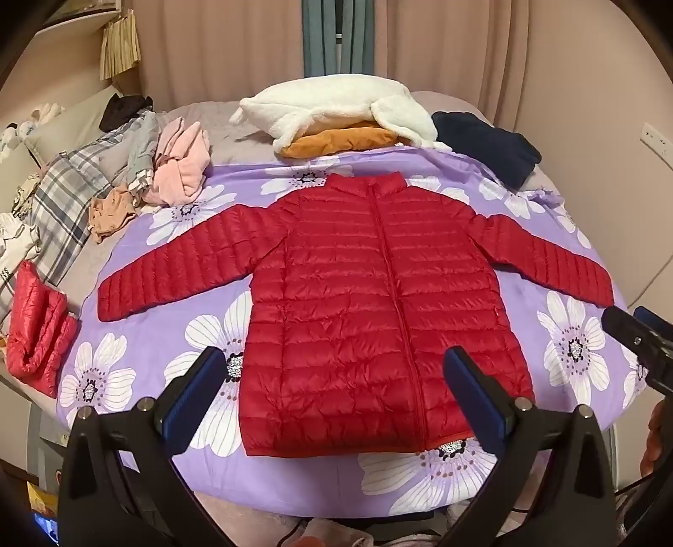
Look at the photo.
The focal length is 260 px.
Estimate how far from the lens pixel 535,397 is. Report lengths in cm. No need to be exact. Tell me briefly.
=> Pixel 535,397 sits 27 cm from the camera.
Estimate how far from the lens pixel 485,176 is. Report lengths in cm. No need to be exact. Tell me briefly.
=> Pixel 485,176 sits 62 cm from the camera.
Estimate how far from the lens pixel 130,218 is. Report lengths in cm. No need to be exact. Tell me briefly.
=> Pixel 130,218 sits 58 cm from the camera.
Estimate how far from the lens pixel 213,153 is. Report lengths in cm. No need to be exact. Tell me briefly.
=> Pixel 213,153 sits 67 cm from the camera.
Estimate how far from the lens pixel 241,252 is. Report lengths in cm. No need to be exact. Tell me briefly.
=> Pixel 241,252 sits 44 cm from the camera.
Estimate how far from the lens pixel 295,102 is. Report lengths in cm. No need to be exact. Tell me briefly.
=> Pixel 295,102 sits 56 cm from the camera.
